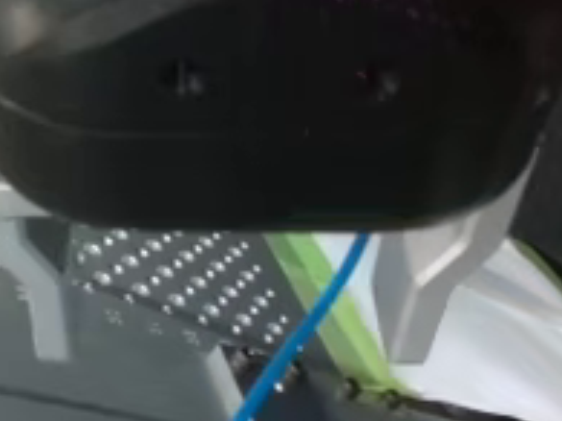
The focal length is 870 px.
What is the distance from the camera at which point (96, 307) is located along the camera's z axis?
348 mm

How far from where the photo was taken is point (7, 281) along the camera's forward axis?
1.059 ft

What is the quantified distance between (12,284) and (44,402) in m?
0.060

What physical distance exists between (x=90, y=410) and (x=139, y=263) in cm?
11.0

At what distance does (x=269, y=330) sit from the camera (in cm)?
42.3

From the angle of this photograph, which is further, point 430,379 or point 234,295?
point 430,379

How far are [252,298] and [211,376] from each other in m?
0.086

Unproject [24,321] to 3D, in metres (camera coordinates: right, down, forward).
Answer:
(-0.093, 0.040, 0.310)

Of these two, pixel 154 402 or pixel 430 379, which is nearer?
pixel 154 402

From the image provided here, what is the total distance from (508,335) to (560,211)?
0.294 metres

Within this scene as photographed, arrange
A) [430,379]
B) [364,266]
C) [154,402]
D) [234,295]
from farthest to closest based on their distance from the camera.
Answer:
[364,266] > [430,379] > [234,295] > [154,402]

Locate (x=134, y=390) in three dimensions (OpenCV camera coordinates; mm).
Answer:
(-54, 67, 318)

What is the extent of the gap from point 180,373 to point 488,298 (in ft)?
1.433

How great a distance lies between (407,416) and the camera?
1.453 feet

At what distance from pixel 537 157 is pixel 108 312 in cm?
67.2

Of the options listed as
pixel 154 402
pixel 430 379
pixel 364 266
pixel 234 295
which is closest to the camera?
pixel 154 402

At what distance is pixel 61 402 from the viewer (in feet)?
0.946

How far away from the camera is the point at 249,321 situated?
418 millimetres

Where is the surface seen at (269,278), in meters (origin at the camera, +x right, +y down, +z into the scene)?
(-0.006, 0.036, 0.472)

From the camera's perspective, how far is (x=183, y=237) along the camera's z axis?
1.465 feet

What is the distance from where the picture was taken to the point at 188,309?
39.1 cm

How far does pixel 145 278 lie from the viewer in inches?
15.38
